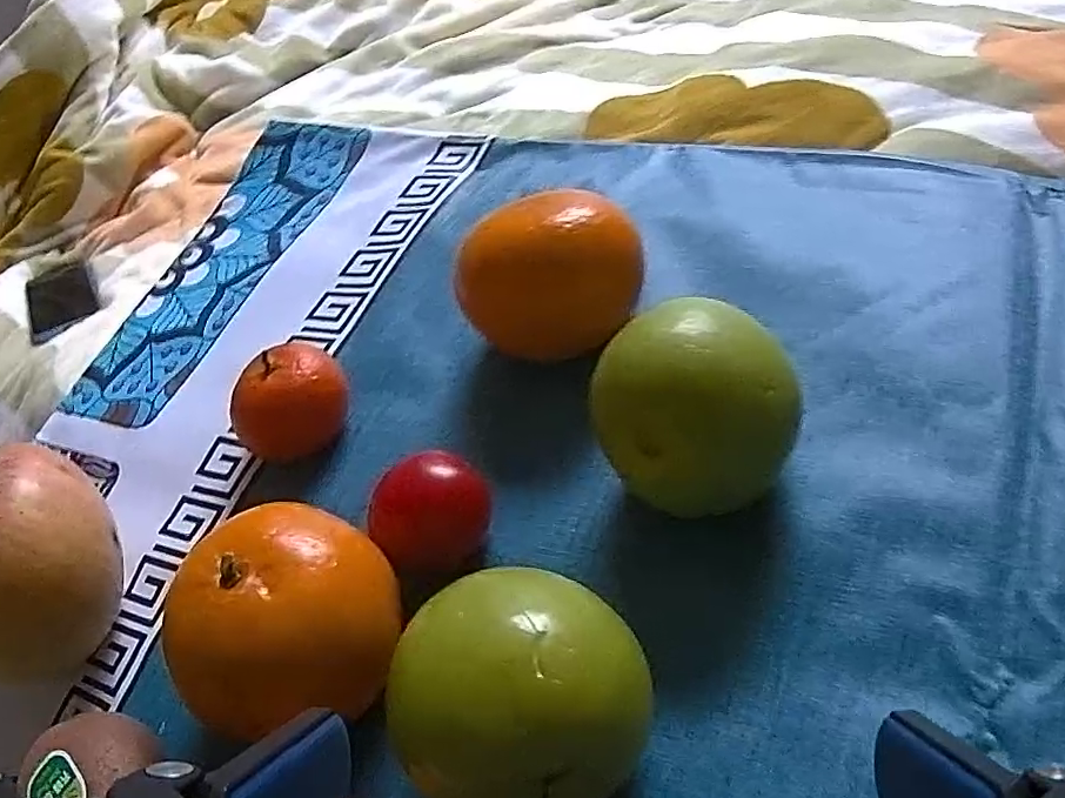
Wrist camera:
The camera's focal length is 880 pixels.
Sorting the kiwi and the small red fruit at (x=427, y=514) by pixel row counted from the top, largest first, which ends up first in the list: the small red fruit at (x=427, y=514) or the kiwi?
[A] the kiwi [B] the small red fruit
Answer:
[A] the kiwi
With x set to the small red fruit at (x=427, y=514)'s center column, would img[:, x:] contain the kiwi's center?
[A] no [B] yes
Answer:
[A] no
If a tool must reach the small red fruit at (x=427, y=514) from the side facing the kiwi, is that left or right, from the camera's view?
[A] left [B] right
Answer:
[A] left
